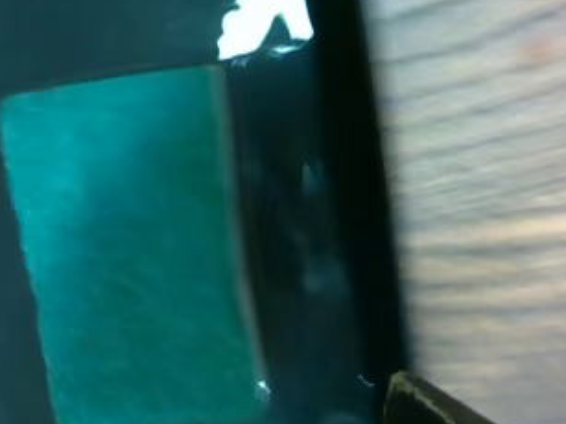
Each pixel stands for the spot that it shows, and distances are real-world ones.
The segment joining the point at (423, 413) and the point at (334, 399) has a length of 10.4 centimetres.
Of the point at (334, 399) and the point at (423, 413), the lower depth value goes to the point at (423, 413).
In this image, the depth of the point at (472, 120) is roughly 17.7 centimetres.
